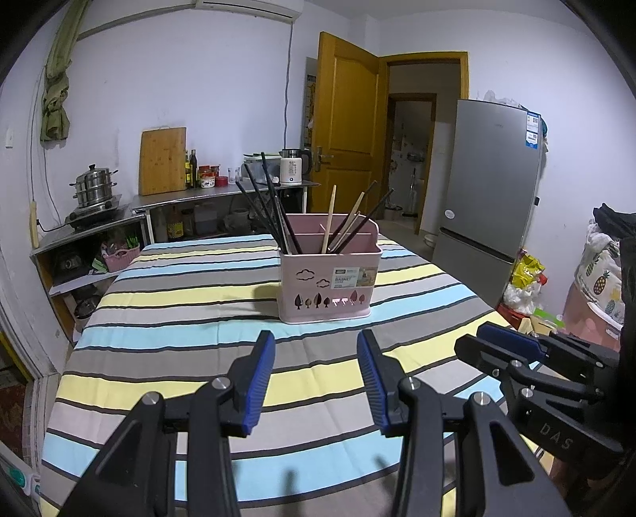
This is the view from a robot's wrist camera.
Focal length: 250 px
The paper label located at (354, 277) and the pink utensil basket located at (328, 278) are 3.8 centimetres apart.
Behind the spot at (414, 389), at a greater camera distance, sits the pink utensil basket located at (328, 278), by 26.4 centimetres.
Relative to the camera, the matt striped cloth located at (179, 318) sits at a depth of 33.3 centimetres.
